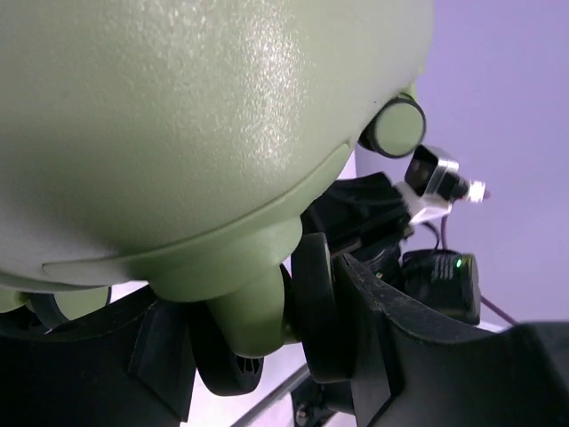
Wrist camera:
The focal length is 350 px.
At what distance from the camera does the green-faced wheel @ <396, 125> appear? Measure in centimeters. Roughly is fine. about 32 cm
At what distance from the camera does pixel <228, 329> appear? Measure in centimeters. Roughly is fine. about 11 cm
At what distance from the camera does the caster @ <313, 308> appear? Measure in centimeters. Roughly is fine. about 12 cm
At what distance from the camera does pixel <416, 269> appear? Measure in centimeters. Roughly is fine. about 34 cm
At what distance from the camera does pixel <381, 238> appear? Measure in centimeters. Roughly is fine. about 32 cm
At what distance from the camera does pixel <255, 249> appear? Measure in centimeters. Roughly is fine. about 10 cm
